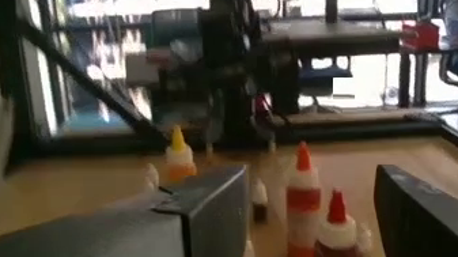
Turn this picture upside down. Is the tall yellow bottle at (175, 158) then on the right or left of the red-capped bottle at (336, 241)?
right

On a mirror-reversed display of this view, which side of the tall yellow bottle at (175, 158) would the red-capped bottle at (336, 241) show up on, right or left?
left

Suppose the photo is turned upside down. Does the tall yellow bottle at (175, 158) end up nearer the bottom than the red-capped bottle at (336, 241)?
yes

